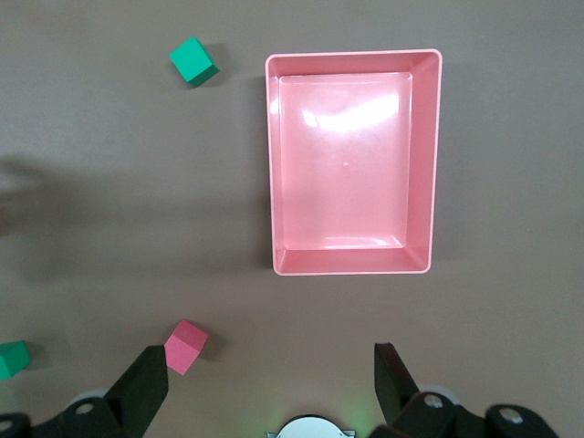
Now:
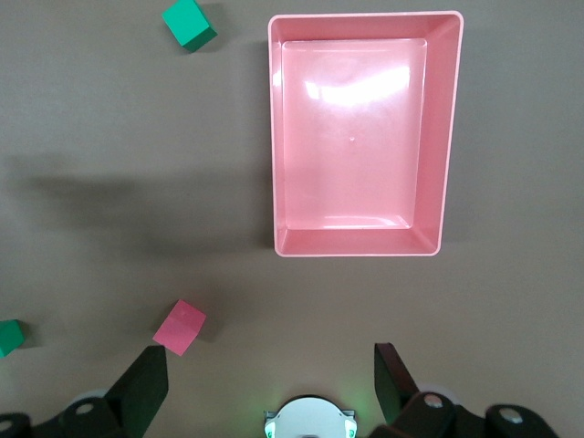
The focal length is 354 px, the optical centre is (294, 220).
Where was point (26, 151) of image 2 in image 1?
[41, 178]
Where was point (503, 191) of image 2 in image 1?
[490, 211]
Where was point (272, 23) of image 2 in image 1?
[269, 61]
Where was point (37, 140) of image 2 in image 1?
[51, 168]
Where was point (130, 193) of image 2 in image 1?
[137, 217]
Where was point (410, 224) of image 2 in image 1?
[403, 244]
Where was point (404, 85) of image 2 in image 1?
[393, 114]
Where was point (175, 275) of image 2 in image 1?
[178, 295]
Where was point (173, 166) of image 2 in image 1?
[178, 191]
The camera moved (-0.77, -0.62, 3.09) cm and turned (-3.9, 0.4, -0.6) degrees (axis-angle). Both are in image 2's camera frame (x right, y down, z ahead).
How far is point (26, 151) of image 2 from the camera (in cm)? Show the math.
Same point in image 1: (41, 178)
Lens distortion: small
Without the rotation = (41, 178) rotated by (3.9, -0.4, 0.6) degrees = (35, 150)
Shift in x = 35 - 26 = 9 px, too small to triangulate
Depth by eye ≈ 58.6 cm
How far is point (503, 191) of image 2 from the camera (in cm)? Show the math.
Same point in image 1: (490, 211)
Lens distortion: small
Without the rotation = (490, 211) rotated by (3.9, -0.4, 0.6) degrees = (488, 189)
Shift in x = 488 - 503 = -15 px
Pixels from centre = 488 - 294 = 194 px
Depth = (focal length × move right - pixels from centre × move ahead) / shift = (354 × (-0.77) - 194 × 3.09) / (-15) = (-272.58 - 599.46) / (-15) = -872.04 / (-15) = 58.1 cm
